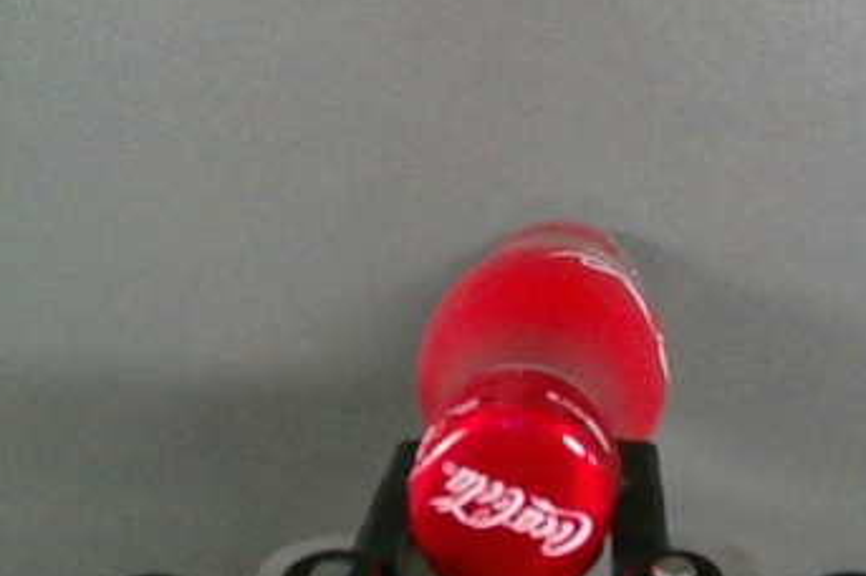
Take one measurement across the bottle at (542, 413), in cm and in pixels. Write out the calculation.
True size ~ 4.7 cm
Edge pixels: (419, 402), (655, 423)
Size in the image = sqrt((655 - 419)**2 + (423 - 402)**2) = 237 px
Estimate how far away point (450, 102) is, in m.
0.33
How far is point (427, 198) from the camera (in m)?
0.33
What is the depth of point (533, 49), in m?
0.33
